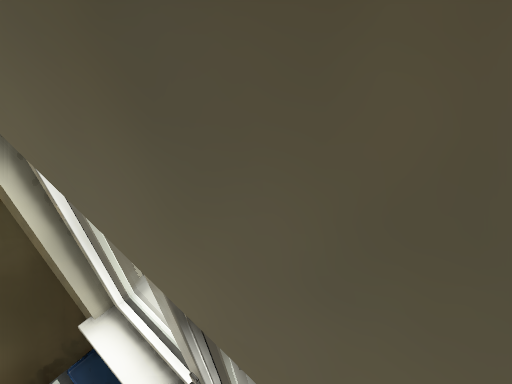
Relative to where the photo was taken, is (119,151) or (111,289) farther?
(111,289)

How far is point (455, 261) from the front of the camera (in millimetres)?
96

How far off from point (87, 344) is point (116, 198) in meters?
2.372

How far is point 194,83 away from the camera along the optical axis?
13.4 centimetres

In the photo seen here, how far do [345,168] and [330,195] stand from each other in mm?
13

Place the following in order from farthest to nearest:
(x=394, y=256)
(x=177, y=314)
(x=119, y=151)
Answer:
(x=177, y=314) → (x=119, y=151) → (x=394, y=256)

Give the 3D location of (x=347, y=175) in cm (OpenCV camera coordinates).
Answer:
(2.2, -0.4, 10.6)

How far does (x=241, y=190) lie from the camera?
0.152 meters

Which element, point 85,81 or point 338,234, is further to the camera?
point 85,81

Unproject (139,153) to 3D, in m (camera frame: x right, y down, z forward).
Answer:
(-0.055, -0.018, 0.208)

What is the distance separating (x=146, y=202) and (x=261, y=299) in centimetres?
9.0

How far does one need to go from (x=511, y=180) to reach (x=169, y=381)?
1544mm

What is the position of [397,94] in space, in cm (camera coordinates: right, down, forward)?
(2.6, -1.8, 8.2)

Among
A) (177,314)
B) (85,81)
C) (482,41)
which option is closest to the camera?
(482,41)

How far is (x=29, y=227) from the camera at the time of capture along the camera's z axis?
130.6cm

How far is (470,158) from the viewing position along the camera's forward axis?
0.258 ft

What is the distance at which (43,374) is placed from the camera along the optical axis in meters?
2.238

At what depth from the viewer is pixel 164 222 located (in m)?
0.243

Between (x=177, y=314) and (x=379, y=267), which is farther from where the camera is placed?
(x=177, y=314)

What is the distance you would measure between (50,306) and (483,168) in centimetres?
229.3

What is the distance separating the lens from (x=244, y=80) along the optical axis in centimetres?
11.5

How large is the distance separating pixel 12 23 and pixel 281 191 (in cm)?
19.7

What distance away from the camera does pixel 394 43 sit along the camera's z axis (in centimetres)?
7.7
